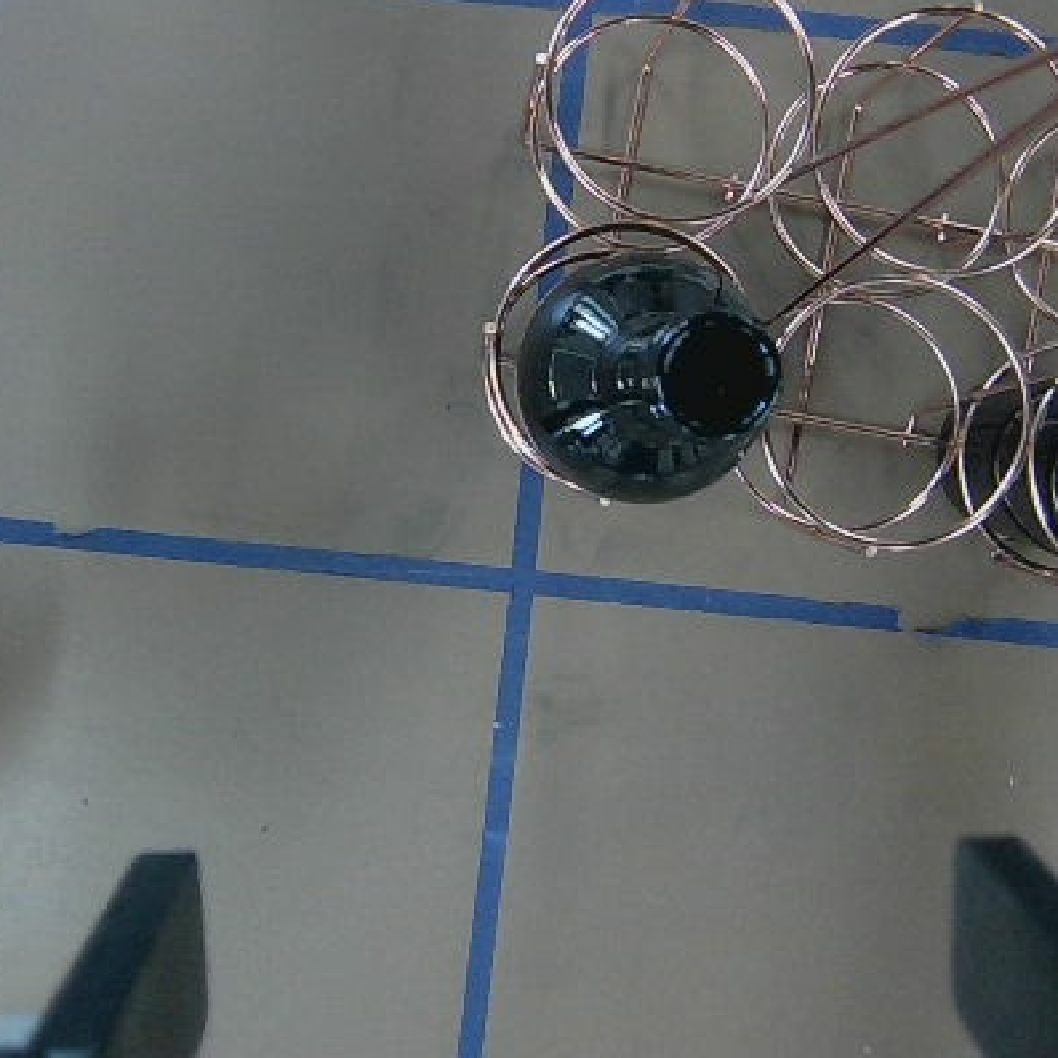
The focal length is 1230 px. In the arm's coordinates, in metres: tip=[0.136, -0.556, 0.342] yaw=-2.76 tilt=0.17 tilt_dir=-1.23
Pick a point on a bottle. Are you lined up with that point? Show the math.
Bottle: at (646, 358)
Spot straight below the gripper: (507, 625)
Offset right in the picture ≈ 0.025 m
Offset up in the picture ≈ 0.078 m
Picture right, in the arm's axes = (cos(yaw), sin(yaw)) = (cos(-2.76), sin(-2.76)) = (-0.928, -0.372)
Picture up, in the arm's axes = (-sin(yaw), cos(yaw)) = (0.372, -0.928)
Move = offset right × picture right + offset up × picture up = 0.025 × (-0.928, -0.372) + 0.078 × (0.372, -0.928) = (0.006, -0.082) m
Goal = tip + move = (0.136, -0.556) + (0.006, -0.082) = (0.142, -0.638) m
Length of the move = √(0.006² + (-0.082)²) = 0.082 m
Lined up (within 0.02 m)? 0.082 ≥ 0.02, so no
